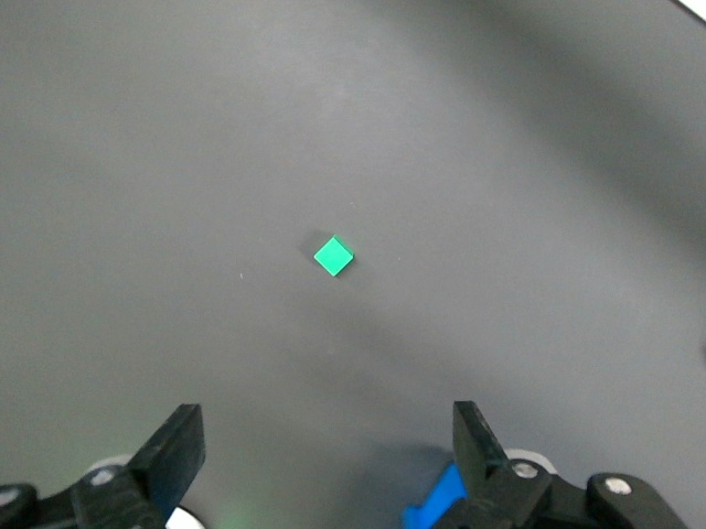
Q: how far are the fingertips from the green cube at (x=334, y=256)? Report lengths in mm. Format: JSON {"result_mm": 404}
